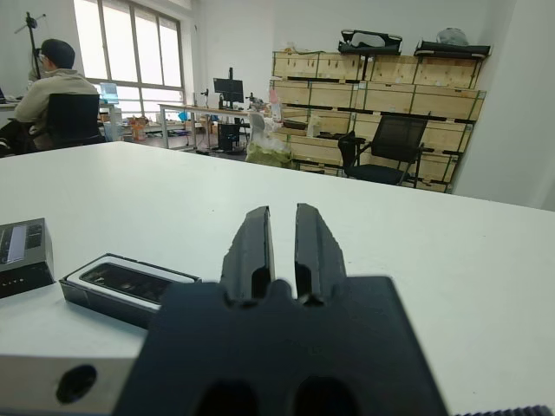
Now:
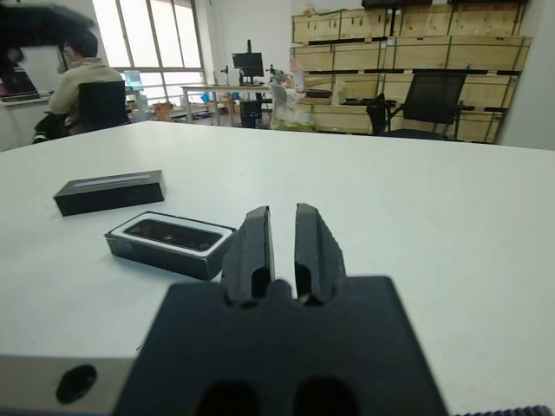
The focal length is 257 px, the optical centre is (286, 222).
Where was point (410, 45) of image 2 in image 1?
[379, 90]
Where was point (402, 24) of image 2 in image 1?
[373, 70]
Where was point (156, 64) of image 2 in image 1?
[135, 79]
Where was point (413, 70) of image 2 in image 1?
[381, 112]
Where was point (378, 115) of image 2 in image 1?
[349, 150]
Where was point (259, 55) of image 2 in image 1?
[240, 82]
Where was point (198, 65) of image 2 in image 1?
[178, 84]
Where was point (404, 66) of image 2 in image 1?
[373, 108]
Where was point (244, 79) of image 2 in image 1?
[224, 103]
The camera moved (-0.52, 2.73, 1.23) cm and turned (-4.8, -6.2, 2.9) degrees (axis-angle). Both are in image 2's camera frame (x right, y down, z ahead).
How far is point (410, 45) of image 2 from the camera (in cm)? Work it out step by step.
Same point in image 1: (379, 90)
Lens distortion: small
Without the rotation = (379, 90) rotated by (4.8, 6.2, -2.9) degrees = (409, 48)
Disparity in y = 48 - 45 = 3 px, too small to triangulate
Depth ~ 217.8 cm
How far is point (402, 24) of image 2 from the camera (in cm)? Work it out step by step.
Same point in image 1: (373, 70)
Lens distortion: small
Without the rotation = (373, 70) rotated by (4.8, 6.2, -2.9) degrees = (402, 26)
Disparity in y = 26 - 24 = 2 px, too small to triangulate
Depth ~ 224.3 cm
